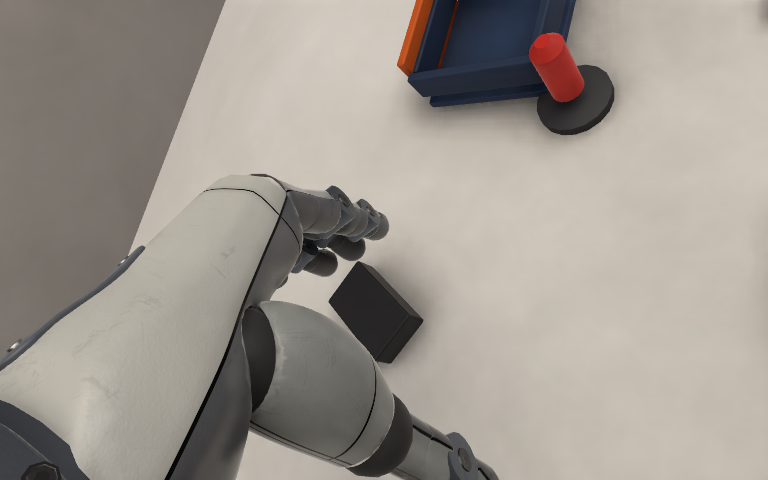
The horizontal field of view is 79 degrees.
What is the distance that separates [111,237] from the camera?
1689mm

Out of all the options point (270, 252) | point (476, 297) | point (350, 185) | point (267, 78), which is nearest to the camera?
point (270, 252)

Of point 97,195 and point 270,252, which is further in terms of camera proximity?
point 97,195

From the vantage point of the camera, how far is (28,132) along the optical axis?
4.841ft

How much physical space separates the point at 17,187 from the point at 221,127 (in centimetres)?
123.5

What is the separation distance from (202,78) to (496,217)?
599mm

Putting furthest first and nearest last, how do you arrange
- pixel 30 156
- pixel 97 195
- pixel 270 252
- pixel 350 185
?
pixel 97 195 → pixel 30 156 → pixel 350 185 → pixel 270 252

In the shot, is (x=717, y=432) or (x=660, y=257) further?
(x=660, y=257)

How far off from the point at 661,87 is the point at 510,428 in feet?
0.794

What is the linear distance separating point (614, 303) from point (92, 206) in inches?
70.54

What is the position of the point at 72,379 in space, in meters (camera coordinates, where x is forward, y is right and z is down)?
(0.068, -0.046, 0.020)

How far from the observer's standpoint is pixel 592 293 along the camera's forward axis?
29.0cm

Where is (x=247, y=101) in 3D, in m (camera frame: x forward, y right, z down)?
(0.633, -0.186, -0.189)

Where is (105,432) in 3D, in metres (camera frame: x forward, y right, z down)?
(0.065, -0.039, 0.027)

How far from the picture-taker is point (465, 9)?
1.372ft

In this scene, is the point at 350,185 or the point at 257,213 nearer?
the point at 257,213

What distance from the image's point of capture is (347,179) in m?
0.461

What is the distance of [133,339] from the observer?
2.94 inches

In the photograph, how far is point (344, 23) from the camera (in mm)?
550

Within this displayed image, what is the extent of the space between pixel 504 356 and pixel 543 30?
0.224 meters

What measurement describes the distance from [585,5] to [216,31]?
0.621 metres

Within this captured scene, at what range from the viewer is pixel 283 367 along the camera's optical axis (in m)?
0.094

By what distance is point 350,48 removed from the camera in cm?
52.7
